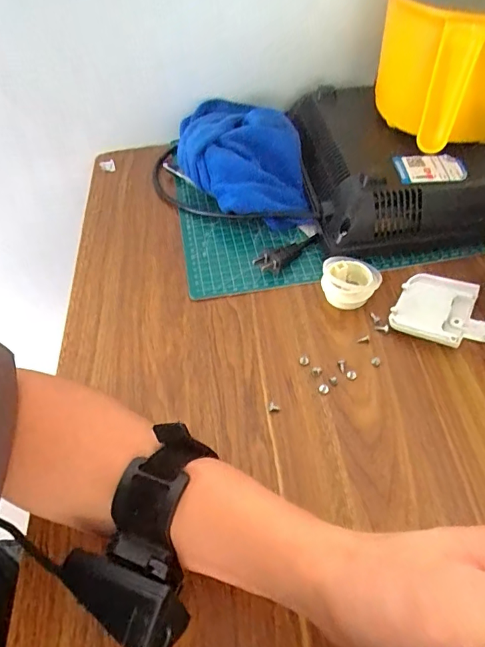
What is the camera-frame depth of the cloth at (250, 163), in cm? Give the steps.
Edge pixels: (176, 156), (300, 156)
Physical size across the view ≈ 13.9 cm
Size in the image = 300 − 176 = 124 px
Focal length ≈ 470 px
Depth = focal length × physical size ÷ size in the image = 470 × 13.9 ÷ 124 = 52.7 cm
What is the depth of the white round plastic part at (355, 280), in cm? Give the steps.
Edge pixels: (320, 281), (382, 281)
Physical size across the view ≈ 5.7 cm
Size in the image = 382 − 320 = 62 px
Depth = focal length × physical size ÷ size in the image = 470 × 5.7 ÷ 62 = 43.2 cm
